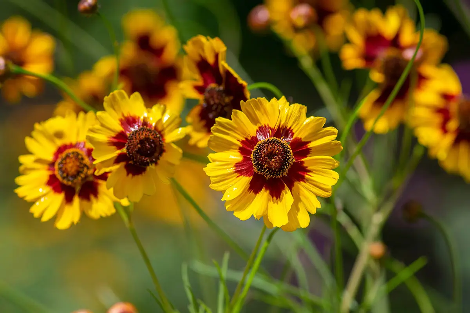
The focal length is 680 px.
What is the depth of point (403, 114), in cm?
22.0
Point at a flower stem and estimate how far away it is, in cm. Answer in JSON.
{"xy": [53, 82], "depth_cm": 19.6}
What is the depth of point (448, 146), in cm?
21.9
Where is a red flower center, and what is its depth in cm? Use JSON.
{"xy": [272, 157], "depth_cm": 17.3}
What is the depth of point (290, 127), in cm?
16.9
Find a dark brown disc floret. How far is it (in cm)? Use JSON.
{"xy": [145, 146], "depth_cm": 17.9}
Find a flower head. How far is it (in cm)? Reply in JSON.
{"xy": [273, 162], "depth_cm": 17.4}
